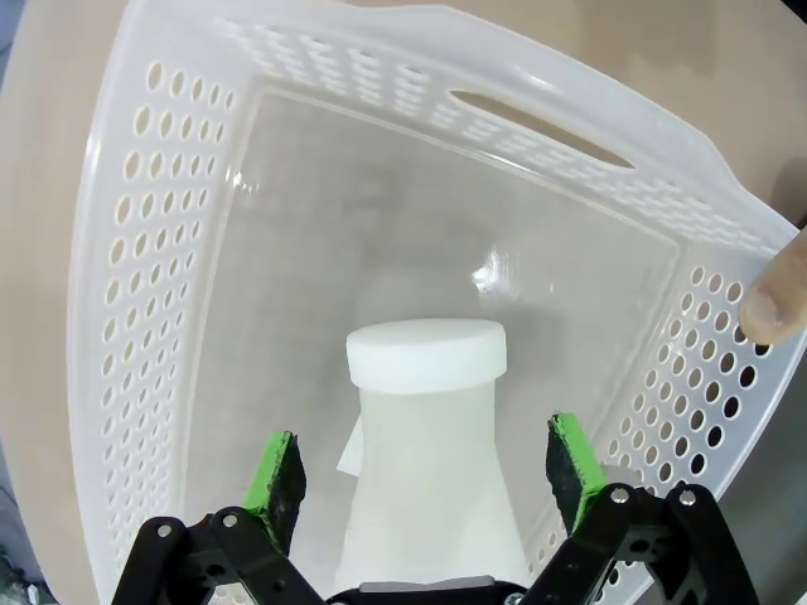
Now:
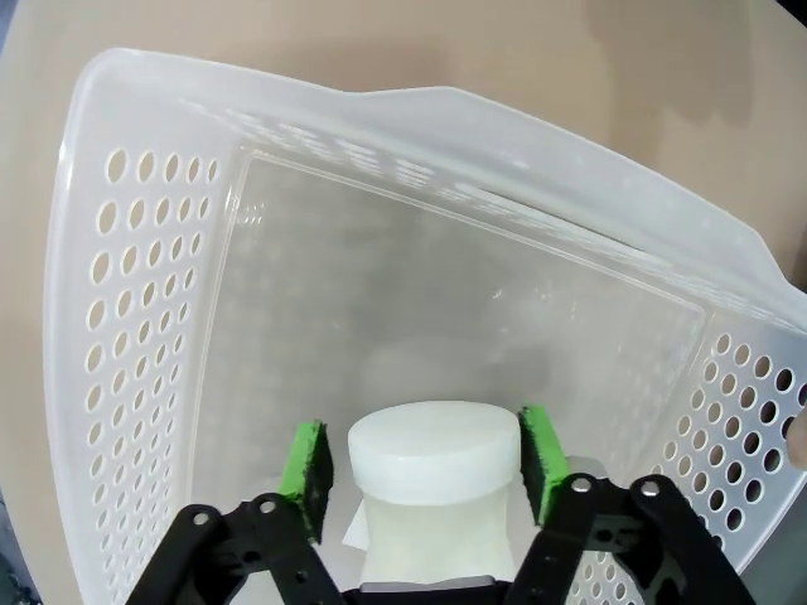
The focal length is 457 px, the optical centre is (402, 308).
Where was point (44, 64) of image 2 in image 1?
[65, 16]
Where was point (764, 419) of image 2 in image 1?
[738, 339]
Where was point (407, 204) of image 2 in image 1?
[403, 135]
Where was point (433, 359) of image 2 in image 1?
[424, 279]
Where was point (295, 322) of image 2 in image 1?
[297, 242]
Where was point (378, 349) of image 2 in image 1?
[374, 268]
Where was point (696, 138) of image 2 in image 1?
[667, 86]
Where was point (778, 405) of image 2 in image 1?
[750, 323]
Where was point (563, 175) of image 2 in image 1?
[534, 77]
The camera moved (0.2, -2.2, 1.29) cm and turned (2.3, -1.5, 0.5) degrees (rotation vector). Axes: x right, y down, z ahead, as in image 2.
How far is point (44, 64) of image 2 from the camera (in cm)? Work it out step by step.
Match in image 1: (65, 16)
Lens distortion: too large to triangulate
Depth by eye ~ 12.9 cm
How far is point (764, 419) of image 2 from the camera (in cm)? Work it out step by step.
Match in image 1: (738, 339)
Lens distortion: too large to triangulate
Depth by eye ~ 11.7 cm
